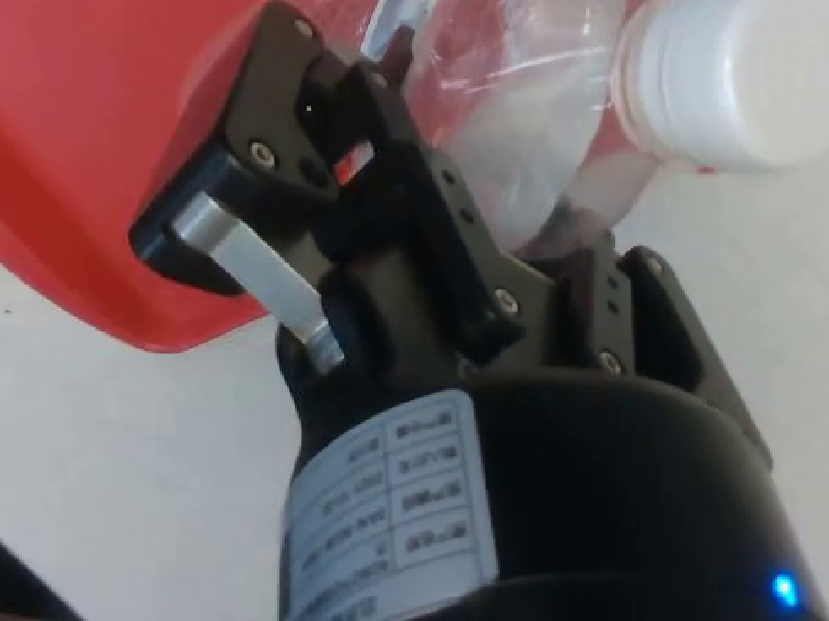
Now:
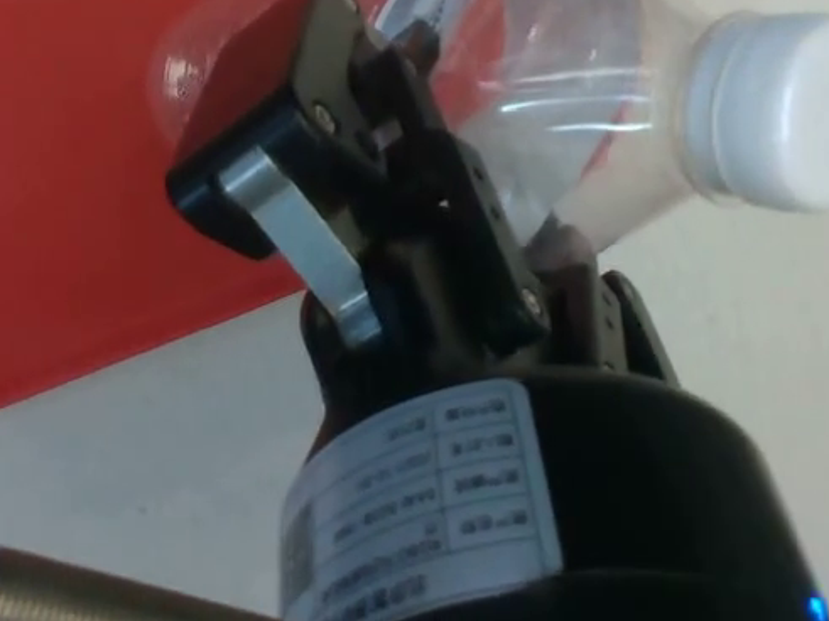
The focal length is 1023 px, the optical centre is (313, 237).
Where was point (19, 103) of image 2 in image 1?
[181, 72]
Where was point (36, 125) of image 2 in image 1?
[198, 90]
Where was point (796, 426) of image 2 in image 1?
out of view
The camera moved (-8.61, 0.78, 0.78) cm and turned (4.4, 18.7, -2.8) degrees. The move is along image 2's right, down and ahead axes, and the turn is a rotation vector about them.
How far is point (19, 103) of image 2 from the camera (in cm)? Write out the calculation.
Same point in image 1: (181, 72)
Lens distortion: small
Corrected for the turn = (181, 72) rotated by (-4.4, -18.7, 2.8) degrees = (-176, 124)
Disparity in x = -176 - 19 = -195 px
Pixels from centre = -176 - 313 = -489 px
Depth = (focal length * move right - pixels from centre * move ahead) / disparity = (1023 * (-8.61) - (-489) * 0.78) / (-195) = (-8808.03 - (-381.42)) / (-195) = -8426.61 / (-195) = 43.2 cm
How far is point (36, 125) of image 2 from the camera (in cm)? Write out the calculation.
Same point in image 1: (198, 90)
Lens distortion: small
Corrected for the turn = (198, 90) rotated by (-4.4, -18.7, 2.8) degrees = (-157, 145)
Disparity in x = -157 - 36 = -193 px
Pixels from centre = -157 - 313 = -470 px
Depth = (focal length * move right - pixels from centre * move ahead) / disparity = (1023 * (-8.61) - (-470) * 0.78) / (-193) = (-8808.03 - (-366.6)) / (-193) = -8441.43 / (-193) = 43.7 cm
